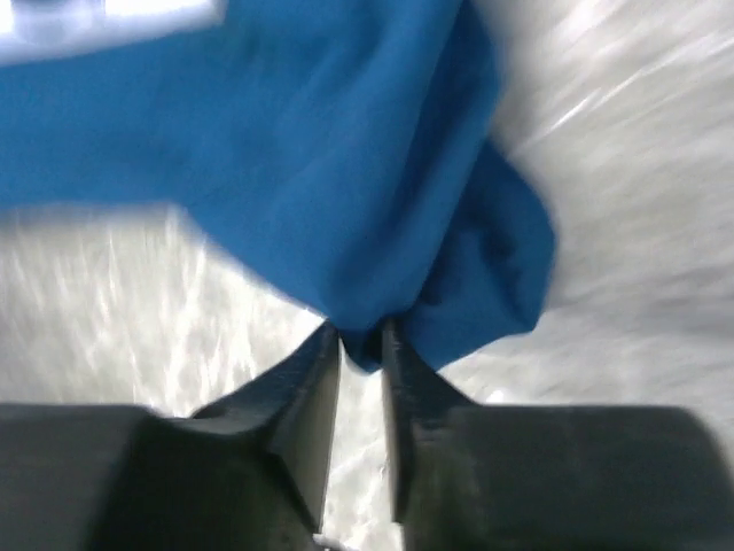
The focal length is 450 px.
[INFO] end effector tip to the blue cloth at column 314, row 131 distance (centimeters): 9
